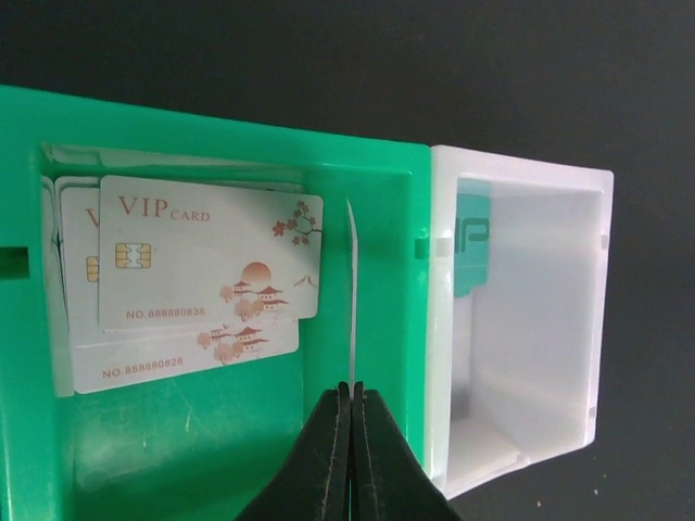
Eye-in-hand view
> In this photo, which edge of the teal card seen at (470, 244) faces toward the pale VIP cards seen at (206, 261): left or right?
Left
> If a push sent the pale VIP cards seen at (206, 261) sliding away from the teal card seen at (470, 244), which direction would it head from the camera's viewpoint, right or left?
Left
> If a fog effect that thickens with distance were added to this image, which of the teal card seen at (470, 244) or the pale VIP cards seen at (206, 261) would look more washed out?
The teal card
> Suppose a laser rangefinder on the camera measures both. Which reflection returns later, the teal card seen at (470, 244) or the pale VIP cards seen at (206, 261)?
The teal card
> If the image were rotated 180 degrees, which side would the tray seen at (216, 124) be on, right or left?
Right
